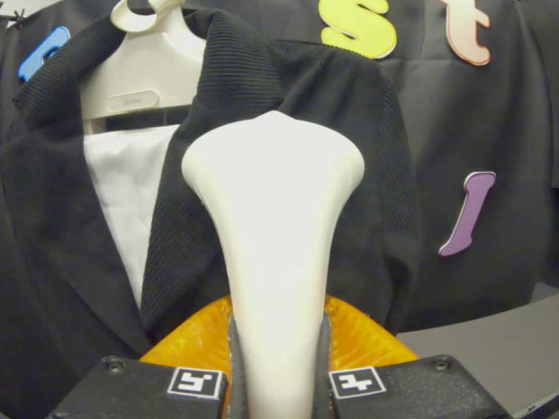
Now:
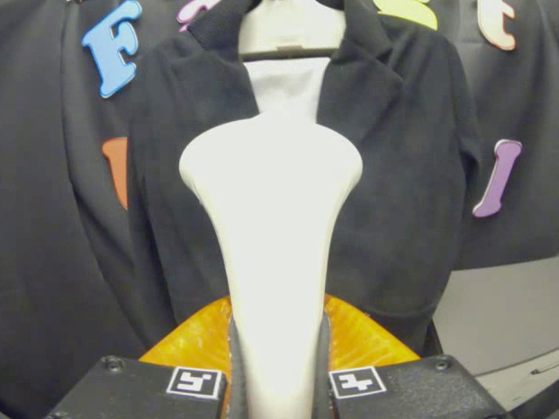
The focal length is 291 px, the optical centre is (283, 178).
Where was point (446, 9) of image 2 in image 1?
[409, 20]
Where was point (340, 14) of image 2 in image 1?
[204, 50]
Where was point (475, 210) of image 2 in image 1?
[442, 249]
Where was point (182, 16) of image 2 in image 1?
hidden
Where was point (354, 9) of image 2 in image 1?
[223, 40]
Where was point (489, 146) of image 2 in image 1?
[458, 179]
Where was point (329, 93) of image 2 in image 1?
[165, 192]
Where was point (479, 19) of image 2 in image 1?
[448, 30]
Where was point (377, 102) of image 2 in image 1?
hidden
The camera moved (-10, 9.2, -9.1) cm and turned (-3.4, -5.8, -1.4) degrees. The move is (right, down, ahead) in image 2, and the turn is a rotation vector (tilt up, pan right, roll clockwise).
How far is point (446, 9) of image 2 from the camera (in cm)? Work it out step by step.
Same point in image 1: (409, 20)
Lens distortion: too large to triangulate
Estimated depth ~ 63.4 cm
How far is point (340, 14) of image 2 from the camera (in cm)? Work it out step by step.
Same point in image 1: (204, 50)
Lens distortion: too large to triangulate
Estimated depth ~ 28.0 cm
